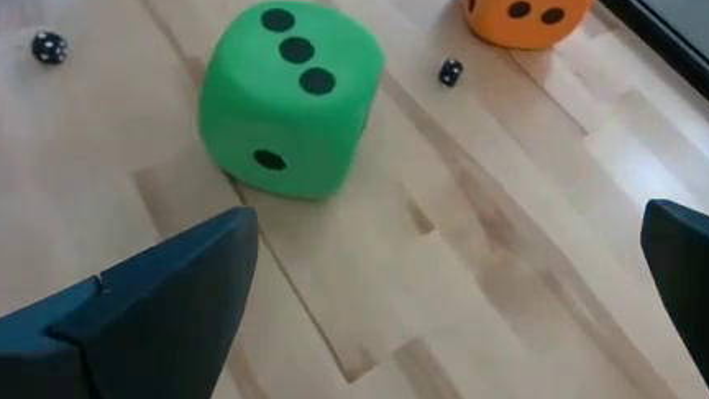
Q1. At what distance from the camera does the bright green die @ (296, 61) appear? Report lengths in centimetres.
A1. 25.8 centimetres.

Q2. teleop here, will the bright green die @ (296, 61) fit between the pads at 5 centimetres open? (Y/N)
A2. N.

